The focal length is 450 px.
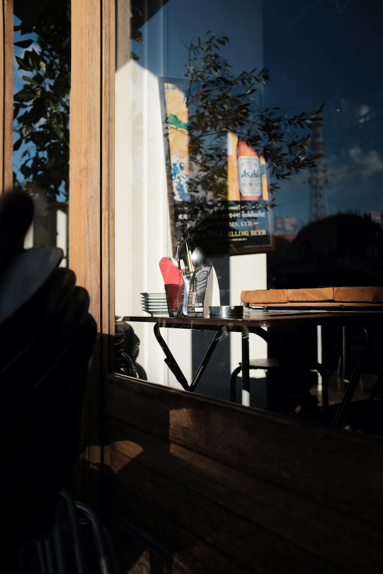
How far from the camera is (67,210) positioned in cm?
355

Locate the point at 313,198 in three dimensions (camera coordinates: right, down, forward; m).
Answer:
(1.15, -0.84, 4.22)

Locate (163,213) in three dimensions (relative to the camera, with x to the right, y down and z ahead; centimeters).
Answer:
(-11, -28, 174)

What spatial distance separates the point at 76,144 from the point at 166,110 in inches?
18.4

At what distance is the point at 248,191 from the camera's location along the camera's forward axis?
84.9 inches

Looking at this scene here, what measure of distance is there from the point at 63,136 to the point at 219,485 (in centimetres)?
310

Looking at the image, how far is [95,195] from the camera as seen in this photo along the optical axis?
1.53 metres

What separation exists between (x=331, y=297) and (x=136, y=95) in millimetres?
1048

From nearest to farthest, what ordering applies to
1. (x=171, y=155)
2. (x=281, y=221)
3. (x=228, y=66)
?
(x=171, y=155) < (x=228, y=66) < (x=281, y=221)

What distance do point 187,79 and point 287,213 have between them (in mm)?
1729

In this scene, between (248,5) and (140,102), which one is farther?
(248,5)

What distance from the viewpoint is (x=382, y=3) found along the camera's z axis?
3639 millimetres

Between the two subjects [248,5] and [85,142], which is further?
[248,5]

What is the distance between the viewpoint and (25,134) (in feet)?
10.5

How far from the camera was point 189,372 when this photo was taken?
1330mm

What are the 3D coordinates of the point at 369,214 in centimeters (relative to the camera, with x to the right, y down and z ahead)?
(184, -75, 461)

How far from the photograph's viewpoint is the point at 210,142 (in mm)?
2033

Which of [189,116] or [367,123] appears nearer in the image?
[189,116]

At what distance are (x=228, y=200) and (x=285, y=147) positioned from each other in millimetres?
823

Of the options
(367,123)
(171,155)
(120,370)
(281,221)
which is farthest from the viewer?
(367,123)

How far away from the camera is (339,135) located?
457 centimetres

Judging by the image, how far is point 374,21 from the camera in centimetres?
378

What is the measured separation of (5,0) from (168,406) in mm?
2594
